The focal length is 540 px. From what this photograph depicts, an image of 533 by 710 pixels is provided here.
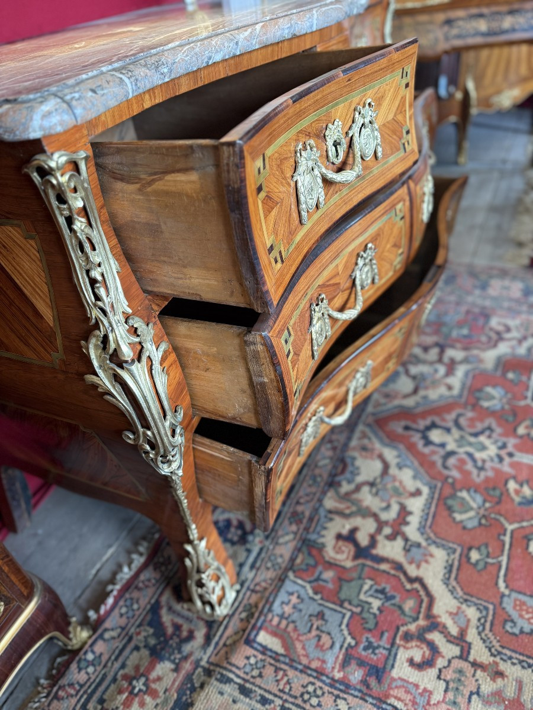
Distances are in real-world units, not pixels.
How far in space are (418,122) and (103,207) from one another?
0.72 metres

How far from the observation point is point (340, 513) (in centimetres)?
106

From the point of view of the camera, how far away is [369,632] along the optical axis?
87cm

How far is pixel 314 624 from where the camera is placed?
2.90 ft

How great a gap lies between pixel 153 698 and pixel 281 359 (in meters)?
0.59

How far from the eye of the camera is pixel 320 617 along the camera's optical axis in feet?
2.93

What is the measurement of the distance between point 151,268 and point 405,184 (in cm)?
52

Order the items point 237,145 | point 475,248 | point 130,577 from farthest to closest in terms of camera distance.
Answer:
point 475,248, point 130,577, point 237,145

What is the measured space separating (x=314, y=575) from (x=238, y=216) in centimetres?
71

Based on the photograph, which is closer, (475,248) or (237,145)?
(237,145)

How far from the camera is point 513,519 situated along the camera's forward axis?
1.01m

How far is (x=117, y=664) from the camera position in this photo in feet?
2.83

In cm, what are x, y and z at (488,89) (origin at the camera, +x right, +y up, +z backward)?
(92, 111, -224)

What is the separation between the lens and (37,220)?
0.49m

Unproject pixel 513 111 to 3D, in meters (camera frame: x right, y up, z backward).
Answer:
(1.40, 1.38, -3.05)

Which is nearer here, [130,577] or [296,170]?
[296,170]

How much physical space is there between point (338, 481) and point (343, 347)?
0.93ft

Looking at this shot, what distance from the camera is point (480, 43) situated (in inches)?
63.1

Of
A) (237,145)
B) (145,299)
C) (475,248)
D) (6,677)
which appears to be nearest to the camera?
(237,145)

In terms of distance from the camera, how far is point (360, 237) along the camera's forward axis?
79cm

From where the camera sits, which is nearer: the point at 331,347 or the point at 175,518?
the point at 175,518

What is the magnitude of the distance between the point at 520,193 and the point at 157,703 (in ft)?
7.11

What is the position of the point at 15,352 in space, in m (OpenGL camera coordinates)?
(-0.29, 0.00, -0.63)
